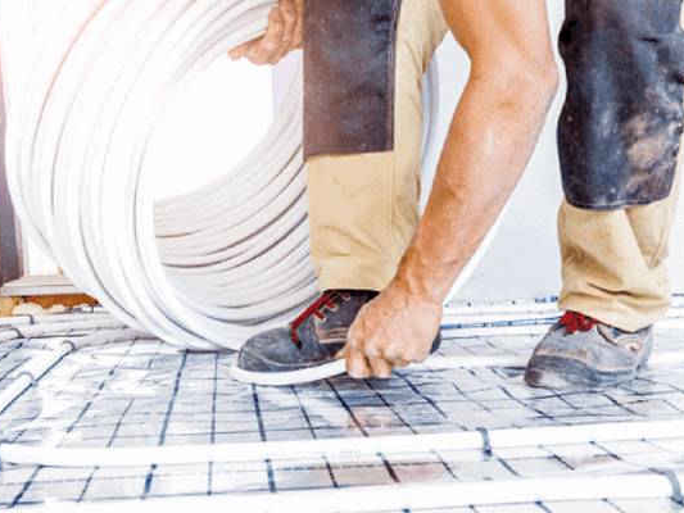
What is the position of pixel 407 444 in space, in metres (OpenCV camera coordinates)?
(0.09, 0.27, 1.02)

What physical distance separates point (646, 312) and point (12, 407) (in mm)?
1180

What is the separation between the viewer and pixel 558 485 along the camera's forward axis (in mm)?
878

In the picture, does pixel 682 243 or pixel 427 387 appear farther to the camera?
pixel 682 243

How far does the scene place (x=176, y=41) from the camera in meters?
1.44

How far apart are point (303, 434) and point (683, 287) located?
62.7 inches

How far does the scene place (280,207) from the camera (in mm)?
1866

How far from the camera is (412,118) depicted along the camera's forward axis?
1393mm

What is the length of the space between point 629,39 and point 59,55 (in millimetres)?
1091

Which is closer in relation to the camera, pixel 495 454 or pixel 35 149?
pixel 495 454

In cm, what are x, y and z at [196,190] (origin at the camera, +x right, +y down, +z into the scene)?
(-45, -20, 219)

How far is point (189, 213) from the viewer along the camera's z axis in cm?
210

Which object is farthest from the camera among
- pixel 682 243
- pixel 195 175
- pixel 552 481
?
pixel 195 175

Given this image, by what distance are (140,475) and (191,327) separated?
623 millimetres

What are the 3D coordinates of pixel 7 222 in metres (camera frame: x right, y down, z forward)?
(-1.08, -0.11, 2.28)

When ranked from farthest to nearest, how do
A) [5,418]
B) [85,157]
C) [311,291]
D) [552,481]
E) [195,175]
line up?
1. [195,175]
2. [311,291]
3. [85,157]
4. [5,418]
5. [552,481]

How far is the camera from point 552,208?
2137 mm

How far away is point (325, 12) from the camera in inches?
52.7

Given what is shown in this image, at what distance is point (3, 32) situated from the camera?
2.23 meters

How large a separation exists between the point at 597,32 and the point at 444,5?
36cm

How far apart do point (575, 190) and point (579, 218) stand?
0.08 meters

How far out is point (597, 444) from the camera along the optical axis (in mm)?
1044
